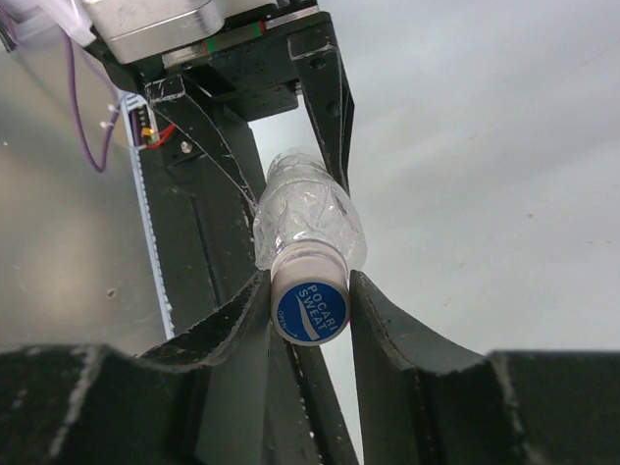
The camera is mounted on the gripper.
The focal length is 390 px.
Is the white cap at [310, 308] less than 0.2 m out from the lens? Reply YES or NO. YES.
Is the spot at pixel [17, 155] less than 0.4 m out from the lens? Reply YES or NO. NO.
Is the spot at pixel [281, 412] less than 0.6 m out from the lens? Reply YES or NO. YES.
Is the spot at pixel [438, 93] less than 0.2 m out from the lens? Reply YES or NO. NO.
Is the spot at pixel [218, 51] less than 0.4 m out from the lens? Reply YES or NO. YES.
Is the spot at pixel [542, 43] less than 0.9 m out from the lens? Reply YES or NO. YES.
